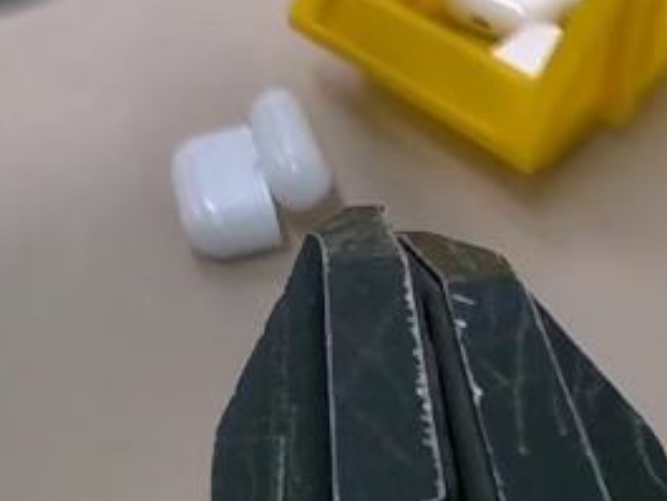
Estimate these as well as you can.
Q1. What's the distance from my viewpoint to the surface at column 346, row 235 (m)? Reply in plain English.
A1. 0.080 metres.

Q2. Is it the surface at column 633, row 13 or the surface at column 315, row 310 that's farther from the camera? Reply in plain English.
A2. Looks like the surface at column 633, row 13.

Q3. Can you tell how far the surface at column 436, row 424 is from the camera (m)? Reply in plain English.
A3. The surface at column 436, row 424 sits about 0.066 metres away.

